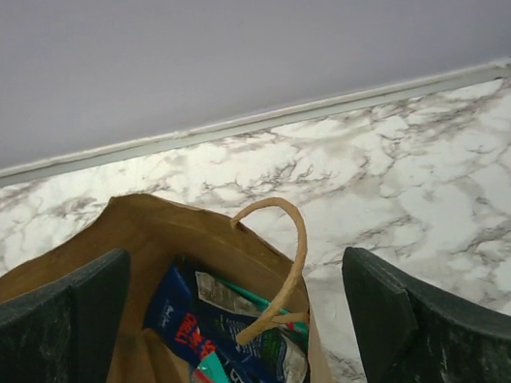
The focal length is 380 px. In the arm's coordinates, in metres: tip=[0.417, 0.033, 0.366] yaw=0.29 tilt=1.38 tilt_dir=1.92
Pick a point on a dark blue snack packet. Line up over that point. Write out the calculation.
Dark blue snack packet: at (196, 314)
Spot straight below the gripper: (290, 307)
Offset right in the picture ≈ -0.112 m
Offset up in the picture ≈ 0.025 m
Picture right, in the arm's axes = (cos(yaw), sin(yaw)) = (cos(0.29), sin(0.29)) = (0.958, 0.286)
Picture up, in the arm's axes = (-sin(yaw), cos(yaw)) = (-0.286, 0.958)
Move = offset right · picture right + offset up · picture up = -0.112 · (0.958, 0.286) + 0.025 · (-0.286, 0.958) = (-0.114, -0.008) m
Goal = tip + move = (0.417, 0.033) + (-0.114, -0.008) = (0.303, 0.025) m
Length of the move = √((-0.114)² + (-0.008)²) = 0.114 m
Lined up already (within 0.02 m)? 0.114 ≥ 0.02, so no
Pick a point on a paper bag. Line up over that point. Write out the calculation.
Paper bag: at (156, 229)
Spot straight below the gripper: (290, 307)
Offset right in the picture ≈ -0.104 m
Offset up in the picture ≈ 0.071 m
Picture right, in the arm's axes = (cos(yaw), sin(yaw)) = (cos(0.29), sin(0.29)) = (0.958, 0.286)
Picture up, in the arm's axes = (-sin(yaw), cos(yaw)) = (-0.286, 0.958)
Move = offset right · picture right + offset up · picture up = -0.104 · (0.958, 0.286) + 0.071 · (-0.286, 0.958) = (-0.120, 0.038) m
Goal = tip + move = (0.417, 0.033) + (-0.120, 0.038) = (0.297, 0.071) m
Length of the move = √((-0.120)² + 0.038²) = 0.126 m
Lined up already (within 0.02 m)? 0.126 ≥ 0.02, so no
